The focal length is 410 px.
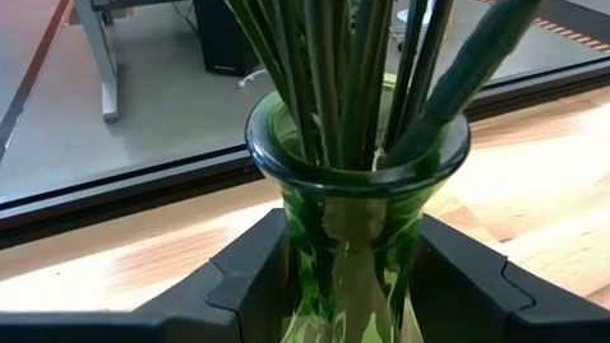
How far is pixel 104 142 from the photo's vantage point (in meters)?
1.786

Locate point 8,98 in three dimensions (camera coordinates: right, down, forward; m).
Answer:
(-1.533, -0.376, 2.115)

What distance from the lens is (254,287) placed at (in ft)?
0.219

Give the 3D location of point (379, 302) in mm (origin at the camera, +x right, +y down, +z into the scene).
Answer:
(15, 27, 86)

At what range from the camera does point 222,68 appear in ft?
7.402

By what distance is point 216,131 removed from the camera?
5.971ft

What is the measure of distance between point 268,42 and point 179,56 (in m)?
2.580

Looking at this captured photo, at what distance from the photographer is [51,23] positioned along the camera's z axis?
298.7cm

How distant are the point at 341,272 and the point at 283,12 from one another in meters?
0.049

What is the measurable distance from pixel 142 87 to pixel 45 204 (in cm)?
213.1

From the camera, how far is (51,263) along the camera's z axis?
206 mm

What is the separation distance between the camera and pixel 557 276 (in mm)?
190

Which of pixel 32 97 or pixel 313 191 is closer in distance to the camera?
pixel 313 191

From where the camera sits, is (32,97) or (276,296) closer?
(276,296)

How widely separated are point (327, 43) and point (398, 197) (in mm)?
27

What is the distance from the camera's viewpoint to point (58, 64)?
2433 mm

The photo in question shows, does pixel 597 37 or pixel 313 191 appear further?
pixel 597 37
